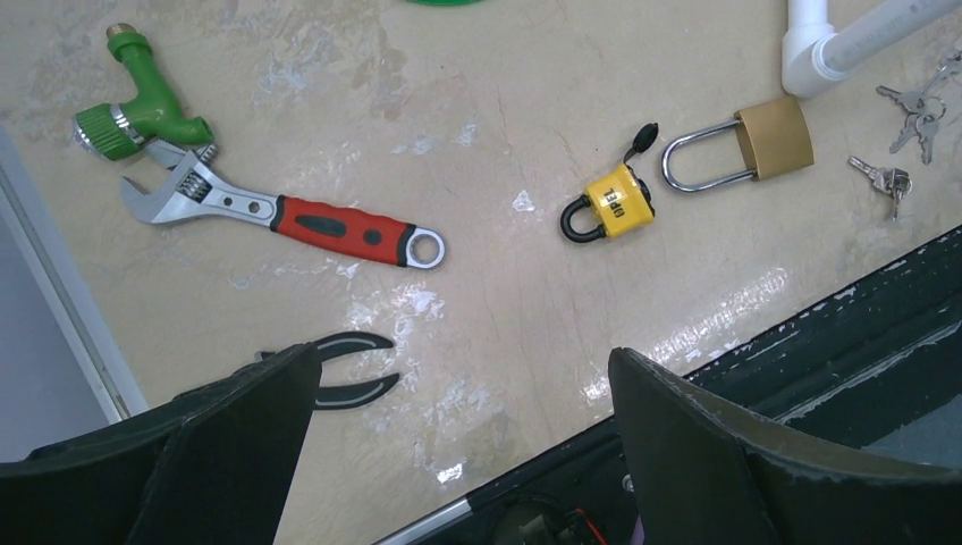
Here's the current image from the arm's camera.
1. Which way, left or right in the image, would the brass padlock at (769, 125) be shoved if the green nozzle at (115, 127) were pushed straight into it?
right
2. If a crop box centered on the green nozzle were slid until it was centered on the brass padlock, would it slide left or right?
right
